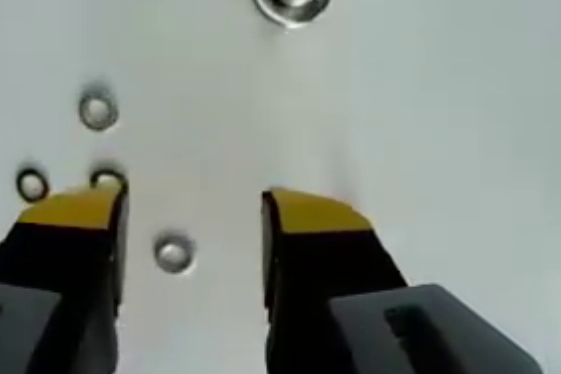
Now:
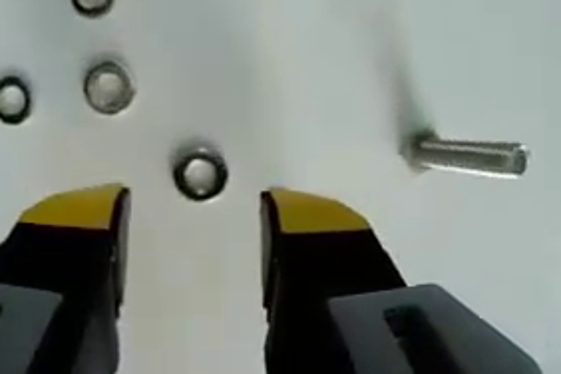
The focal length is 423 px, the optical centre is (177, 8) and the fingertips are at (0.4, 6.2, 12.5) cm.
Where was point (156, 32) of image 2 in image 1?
[147, 147]
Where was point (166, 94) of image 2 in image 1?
[155, 190]
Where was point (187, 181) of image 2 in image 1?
[163, 259]
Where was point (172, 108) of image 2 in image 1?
[158, 202]
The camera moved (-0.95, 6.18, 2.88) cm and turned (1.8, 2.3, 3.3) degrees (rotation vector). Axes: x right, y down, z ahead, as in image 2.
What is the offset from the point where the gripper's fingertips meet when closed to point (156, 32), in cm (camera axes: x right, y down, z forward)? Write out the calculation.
Same point in image 1: (147, 147)
Lens distortion: small
Corrected for the turn = (147, 147) rotated by (-1.8, -2.3, -3.3) degrees = (138, 164)
Parallax in y = 164 - 32 = 132 px
Pixels from centre = 164 - 8 = 156 px
Depth = (focal length × move down - pixels from centre × move ahead) / parallax = (423 × 6.18 - 156 × 2.88) / 132 = (2614.14 - 449.28) / 132 = 2164.86 / 132 = 16.4 cm
Right of the camera = (x - centre x) × depth / focal length = (156 - 177) × 16.4 / 423 = -0.8 cm
Down from the camera = (y - centre y) × depth / focal length = (32 - 8) × 16.4 / 423 = 0.9 cm
Offset = (right, down, depth) - fingertips = (-0.8, 0.9, 16.4) - (0.4, 6.2, 12.5) = (-1.2, -5.3, 3.9) cm
Would the fingertips close on that exact spot? no
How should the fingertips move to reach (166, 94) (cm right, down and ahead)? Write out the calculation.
Same point in image 1: (155, 190)
Lens distortion: too large to triangulate
Depth by eye ≈ 14.8 cm
Right of the camera = (x - centre x) × depth / focal length = (166 - 177) × 14.8 / 423 = -0.4 cm
Down from the camera = (y - centre y) × depth / focal length = (94 - 8) × 14.8 / 423 = 3.0 cm
Offset = (right, down, depth) - fingertips = (-0.4, 3.0, 14.8) - (0.4, 6.2, 12.5) = (-0.8, -3.2, 2.3) cm
Would the fingertips close on that exact spot? no
